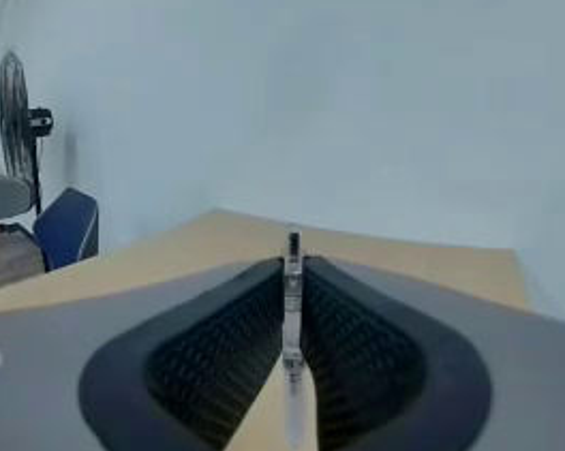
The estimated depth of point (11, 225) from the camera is 249.1 centimeters.
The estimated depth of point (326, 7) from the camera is 78.3 centimeters.
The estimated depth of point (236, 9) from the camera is 92.3 centimeters.
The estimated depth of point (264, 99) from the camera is 98.9 centimeters.
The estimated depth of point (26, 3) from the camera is 170.7 centimeters.
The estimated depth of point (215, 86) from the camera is 106.8 centimeters.
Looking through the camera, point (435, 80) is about 72.9 centimeters away.
